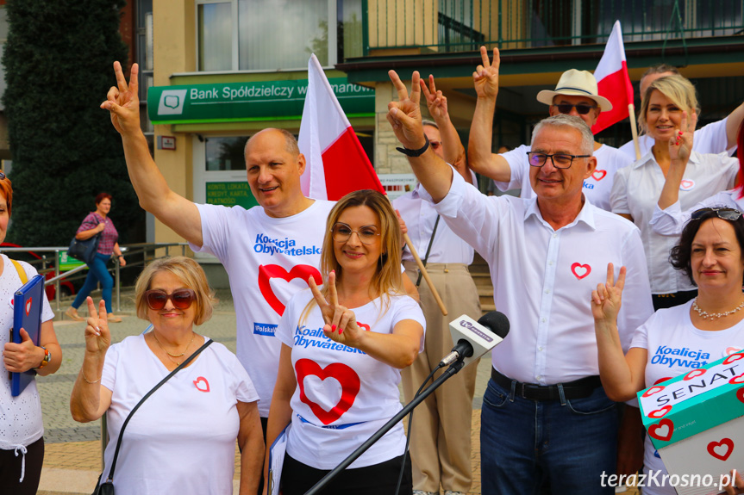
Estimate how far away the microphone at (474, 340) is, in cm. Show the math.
Edge pixels: (439, 365), (508, 320)
Actual size parallel to the image plane ≈ 25.0 cm
Apparent size = √((508 - 439)² + (365 - 320)²) = 82 px
Focal length ≈ 760 px
Depth = focal length × actual size / apparent size = 760 × 25.0 / 82 = 231.7 cm
